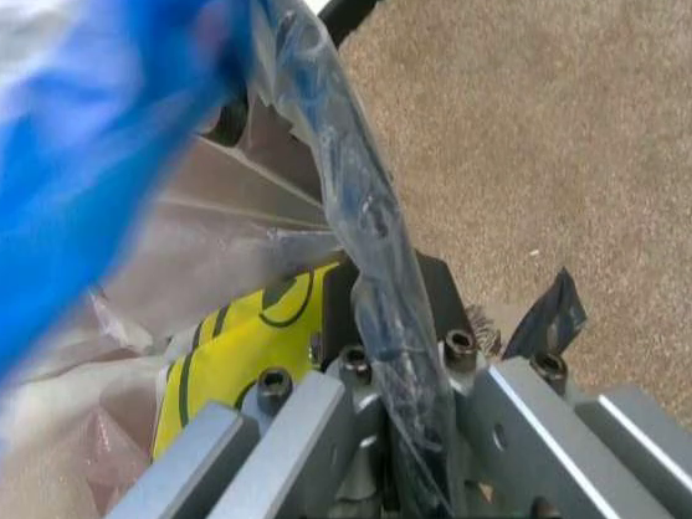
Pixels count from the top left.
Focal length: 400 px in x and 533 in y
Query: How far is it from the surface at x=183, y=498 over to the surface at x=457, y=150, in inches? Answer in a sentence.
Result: The distance of the surface at x=183, y=498 from the surface at x=457, y=150 is about 16.0 in.
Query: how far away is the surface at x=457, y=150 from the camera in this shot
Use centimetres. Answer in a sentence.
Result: Along the camera's viewing axis, the surface at x=457, y=150 is 42.7 cm out.
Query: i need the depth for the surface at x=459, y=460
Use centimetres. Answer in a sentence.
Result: From the lens, the surface at x=459, y=460 is about 8.9 cm away.
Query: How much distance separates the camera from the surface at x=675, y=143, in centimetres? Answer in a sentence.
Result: The camera sees the surface at x=675, y=143 at a depth of 35.1 cm.
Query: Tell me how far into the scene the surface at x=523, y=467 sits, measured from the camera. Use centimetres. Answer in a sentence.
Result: The surface at x=523, y=467 lies at roughly 7.5 cm from the camera.
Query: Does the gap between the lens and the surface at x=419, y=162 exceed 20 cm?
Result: Yes.
